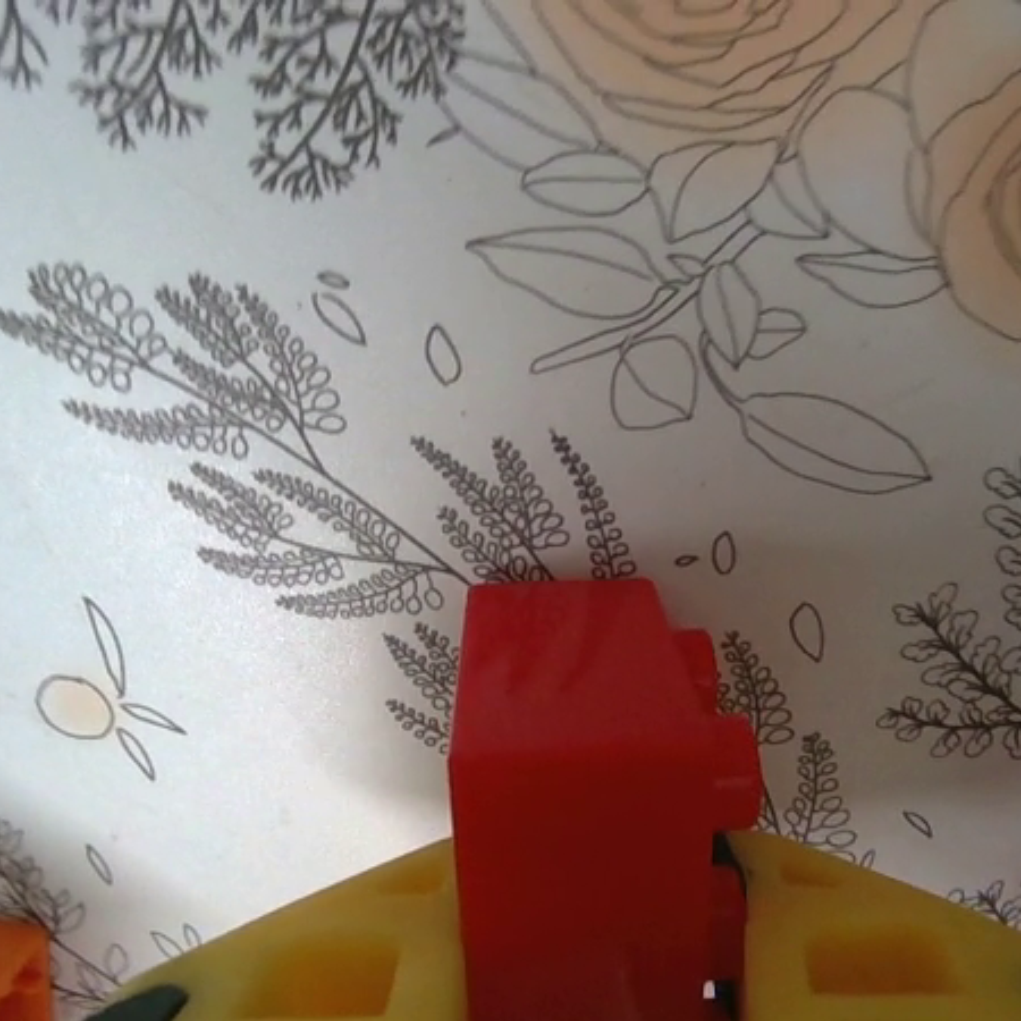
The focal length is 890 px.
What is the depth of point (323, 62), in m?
0.08
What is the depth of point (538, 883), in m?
0.07
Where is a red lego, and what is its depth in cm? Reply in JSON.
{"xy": [602, 920], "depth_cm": 6.8}
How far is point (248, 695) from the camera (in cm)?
9.7
